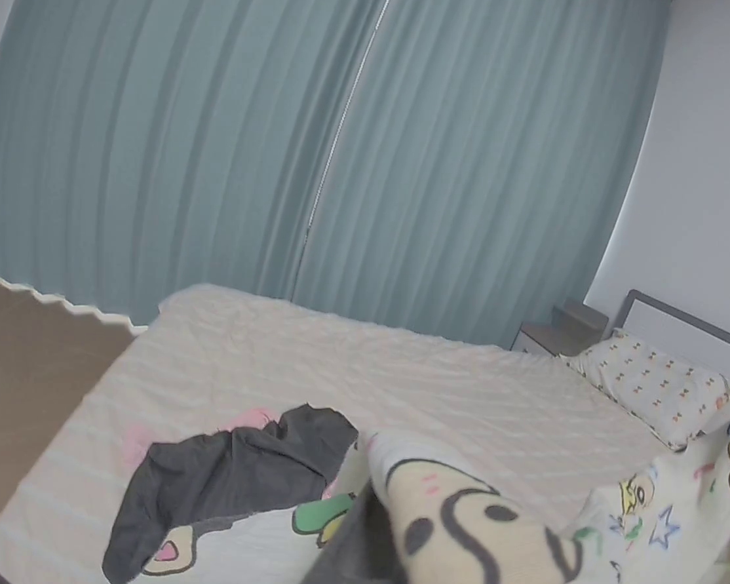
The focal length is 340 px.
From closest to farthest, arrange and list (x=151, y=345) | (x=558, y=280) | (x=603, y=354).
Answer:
1. (x=151, y=345)
2. (x=603, y=354)
3. (x=558, y=280)

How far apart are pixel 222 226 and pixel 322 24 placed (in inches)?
35.83

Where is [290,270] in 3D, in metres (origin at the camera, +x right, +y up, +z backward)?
(-0.319, 0.090, -1.452)

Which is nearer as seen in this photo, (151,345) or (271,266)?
(151,345)

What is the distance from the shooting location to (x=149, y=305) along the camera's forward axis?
146.7cm

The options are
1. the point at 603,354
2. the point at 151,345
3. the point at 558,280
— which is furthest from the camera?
the point at 558,280

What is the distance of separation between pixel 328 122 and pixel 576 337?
1.698 meters

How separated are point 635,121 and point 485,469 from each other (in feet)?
6.701

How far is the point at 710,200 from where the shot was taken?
41.66 inches

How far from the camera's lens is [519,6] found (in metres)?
1.162

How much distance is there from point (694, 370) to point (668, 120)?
140.7cm

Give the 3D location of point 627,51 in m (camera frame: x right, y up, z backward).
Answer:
(1.442, 1.359, -1.271)

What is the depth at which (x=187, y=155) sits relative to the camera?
4.103 ft

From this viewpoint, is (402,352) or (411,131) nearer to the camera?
(402,352)

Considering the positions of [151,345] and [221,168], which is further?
[221,168]

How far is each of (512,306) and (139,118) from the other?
1.986m

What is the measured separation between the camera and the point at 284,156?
4.254 ft

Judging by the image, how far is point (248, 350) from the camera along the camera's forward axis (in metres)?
0.881

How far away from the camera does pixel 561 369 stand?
134.3 cm

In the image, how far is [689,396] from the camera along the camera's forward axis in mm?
919

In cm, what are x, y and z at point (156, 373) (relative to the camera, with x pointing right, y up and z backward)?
(-45.1, -17.8, -68.0)

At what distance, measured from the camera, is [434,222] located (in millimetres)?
1490

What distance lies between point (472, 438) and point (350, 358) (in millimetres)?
415
